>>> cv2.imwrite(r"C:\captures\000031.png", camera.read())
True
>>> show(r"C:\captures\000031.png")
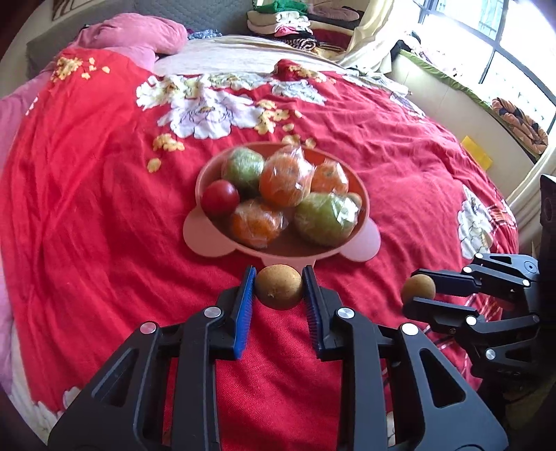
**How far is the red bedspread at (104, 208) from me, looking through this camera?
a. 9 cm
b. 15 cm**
b

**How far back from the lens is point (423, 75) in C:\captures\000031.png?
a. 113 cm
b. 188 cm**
a

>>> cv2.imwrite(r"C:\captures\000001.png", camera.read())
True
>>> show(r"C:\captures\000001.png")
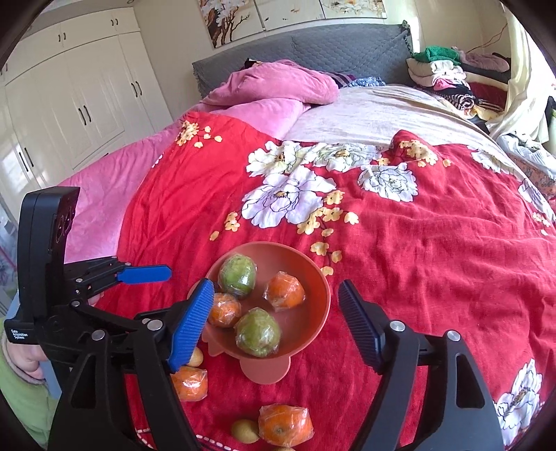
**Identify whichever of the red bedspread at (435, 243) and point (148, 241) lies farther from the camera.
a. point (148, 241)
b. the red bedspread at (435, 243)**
a

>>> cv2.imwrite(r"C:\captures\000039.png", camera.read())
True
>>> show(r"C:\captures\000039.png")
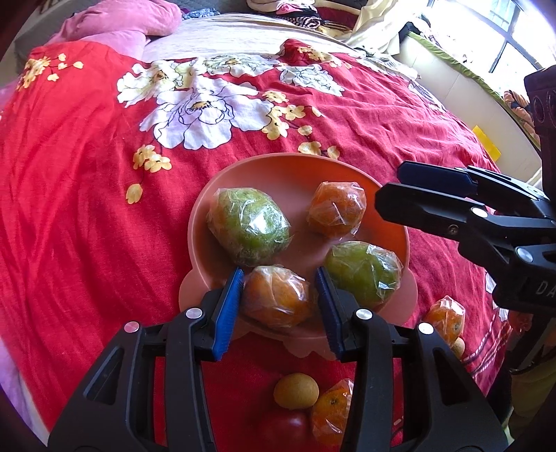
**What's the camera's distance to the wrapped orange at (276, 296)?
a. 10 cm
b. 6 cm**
a

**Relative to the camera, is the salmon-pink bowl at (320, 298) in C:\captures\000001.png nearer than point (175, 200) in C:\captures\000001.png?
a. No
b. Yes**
b

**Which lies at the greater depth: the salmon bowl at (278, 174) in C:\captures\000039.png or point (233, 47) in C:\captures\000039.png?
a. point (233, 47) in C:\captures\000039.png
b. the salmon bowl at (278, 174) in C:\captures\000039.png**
a

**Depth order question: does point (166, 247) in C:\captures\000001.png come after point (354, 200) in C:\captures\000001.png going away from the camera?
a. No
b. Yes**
b

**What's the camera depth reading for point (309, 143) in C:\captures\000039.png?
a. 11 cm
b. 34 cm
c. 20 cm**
c

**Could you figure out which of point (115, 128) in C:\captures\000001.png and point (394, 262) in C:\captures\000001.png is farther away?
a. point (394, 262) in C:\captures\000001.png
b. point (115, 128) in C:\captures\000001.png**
b

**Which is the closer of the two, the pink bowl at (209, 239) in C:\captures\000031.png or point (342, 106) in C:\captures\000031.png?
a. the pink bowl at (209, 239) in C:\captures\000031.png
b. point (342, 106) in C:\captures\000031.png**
a

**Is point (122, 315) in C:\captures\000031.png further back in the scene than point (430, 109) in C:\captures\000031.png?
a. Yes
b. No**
b

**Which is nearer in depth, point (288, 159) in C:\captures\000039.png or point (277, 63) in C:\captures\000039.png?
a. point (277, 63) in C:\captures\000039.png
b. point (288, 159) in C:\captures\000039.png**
b

